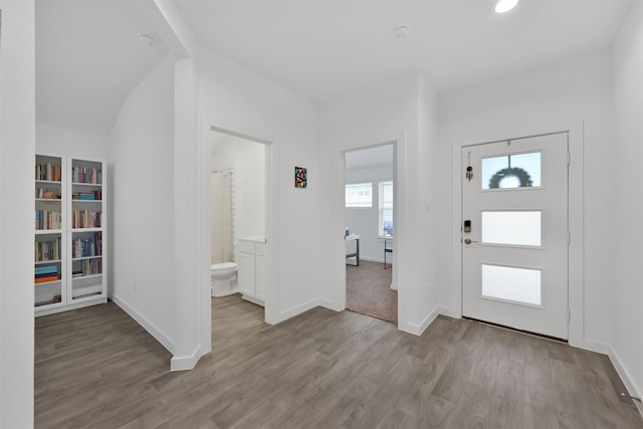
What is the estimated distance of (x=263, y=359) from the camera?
223 centimetres

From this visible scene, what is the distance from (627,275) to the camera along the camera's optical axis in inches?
77.5

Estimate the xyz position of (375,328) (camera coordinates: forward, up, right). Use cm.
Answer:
(284, -122, 58)

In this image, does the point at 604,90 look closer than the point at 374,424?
No

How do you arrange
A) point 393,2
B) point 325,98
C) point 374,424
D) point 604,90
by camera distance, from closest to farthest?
point 374,424
point 393,2
point 604,90
point 325,98

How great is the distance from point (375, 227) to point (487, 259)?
4079 millimetres

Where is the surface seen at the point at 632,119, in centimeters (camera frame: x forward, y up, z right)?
(189, 68, 221)

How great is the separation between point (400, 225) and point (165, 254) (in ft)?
7.63

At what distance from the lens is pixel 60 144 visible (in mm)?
3463

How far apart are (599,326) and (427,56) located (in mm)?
2863

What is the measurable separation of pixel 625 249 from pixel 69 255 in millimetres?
5641

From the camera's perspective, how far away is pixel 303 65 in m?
2.64

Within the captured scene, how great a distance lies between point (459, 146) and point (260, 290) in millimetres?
2973

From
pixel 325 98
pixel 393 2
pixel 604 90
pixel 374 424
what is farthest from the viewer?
pixel 325 98

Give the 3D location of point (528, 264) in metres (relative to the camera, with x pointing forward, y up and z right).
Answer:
(2.70, -0.51, 2.11)

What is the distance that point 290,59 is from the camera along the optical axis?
2545 millimetres

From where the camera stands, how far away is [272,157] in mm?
2906

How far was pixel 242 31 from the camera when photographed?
215 cm

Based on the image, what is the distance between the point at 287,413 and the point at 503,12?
10.2ft

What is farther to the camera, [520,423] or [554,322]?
[554,322]

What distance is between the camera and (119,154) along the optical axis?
345cm

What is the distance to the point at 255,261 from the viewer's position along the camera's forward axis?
11.4ft

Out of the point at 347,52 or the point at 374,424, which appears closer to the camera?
the point at 374,424
